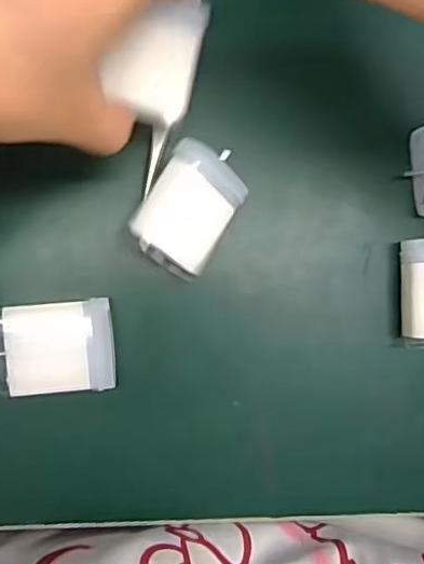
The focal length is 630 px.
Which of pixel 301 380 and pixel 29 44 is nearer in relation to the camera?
pixel 29 44

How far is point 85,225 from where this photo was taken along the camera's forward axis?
29.2cm

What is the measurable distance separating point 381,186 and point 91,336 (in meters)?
0.158

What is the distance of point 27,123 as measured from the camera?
0.189 metres

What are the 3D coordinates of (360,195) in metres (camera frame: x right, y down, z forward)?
(0.072, -0.042, 0.309)

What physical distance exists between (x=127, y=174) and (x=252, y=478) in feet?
0.510

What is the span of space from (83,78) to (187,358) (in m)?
0.149

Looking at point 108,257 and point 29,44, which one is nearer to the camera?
point 29,44

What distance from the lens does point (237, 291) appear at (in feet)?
0.989

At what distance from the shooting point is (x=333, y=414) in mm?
306

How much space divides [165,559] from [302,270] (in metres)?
0.147

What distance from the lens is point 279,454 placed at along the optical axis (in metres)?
0.300

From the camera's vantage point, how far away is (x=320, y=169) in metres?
0.309

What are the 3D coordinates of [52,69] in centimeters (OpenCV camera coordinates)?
(-4.6, -6.1, 18.2)

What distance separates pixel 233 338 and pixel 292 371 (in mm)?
33

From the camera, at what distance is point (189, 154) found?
0.265 m

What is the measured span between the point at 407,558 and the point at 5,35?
25.7 centimetres

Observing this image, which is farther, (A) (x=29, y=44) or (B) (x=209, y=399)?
(B) (x=209, y=399)

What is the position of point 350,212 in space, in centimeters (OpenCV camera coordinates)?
(6.7, -3.3, 30.8)

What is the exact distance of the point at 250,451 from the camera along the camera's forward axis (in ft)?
0.979

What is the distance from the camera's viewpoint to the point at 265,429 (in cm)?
30.0
